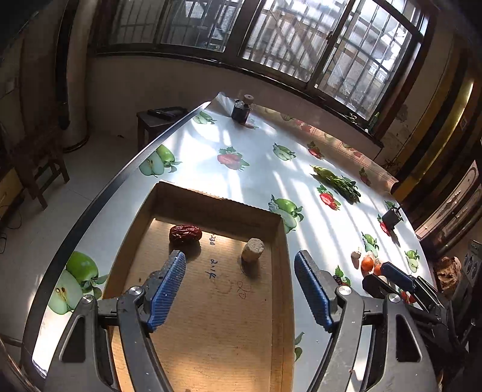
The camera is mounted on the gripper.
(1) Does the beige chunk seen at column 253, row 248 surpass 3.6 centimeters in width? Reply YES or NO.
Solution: NO
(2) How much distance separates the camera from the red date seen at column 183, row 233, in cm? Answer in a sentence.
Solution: Seen from the camera, the red date seen at column 183, row 233 lies at a depth of 22.2 centimeters.
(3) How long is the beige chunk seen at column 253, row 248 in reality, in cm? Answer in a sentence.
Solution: Physically, the beige chunk seen at column 253, row 248 is about 3.6 centimeters in length.
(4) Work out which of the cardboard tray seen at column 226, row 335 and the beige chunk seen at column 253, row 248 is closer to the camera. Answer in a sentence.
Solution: When the cardboard tray seen at column 226, row 335 and the beige chunk seen at column 253, row 248 are compared by distance to the camera, the closer is the cardboard tray.
